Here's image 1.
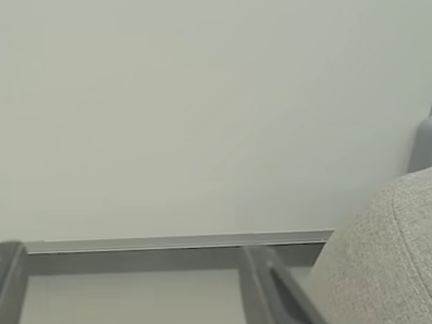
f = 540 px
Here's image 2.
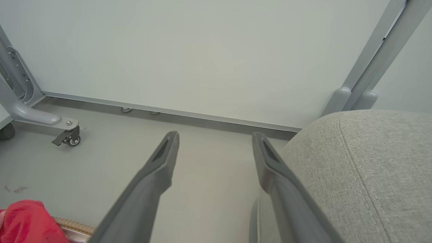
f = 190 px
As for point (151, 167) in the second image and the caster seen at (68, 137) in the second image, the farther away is the caster seen at (68, 137) in the second image.
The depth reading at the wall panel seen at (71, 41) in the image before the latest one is 21.6 inches.
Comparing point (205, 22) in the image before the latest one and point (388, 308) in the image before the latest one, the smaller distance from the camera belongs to point (388, 308) in the image before the latest one.
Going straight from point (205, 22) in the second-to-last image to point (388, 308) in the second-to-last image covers 13.8 inches.
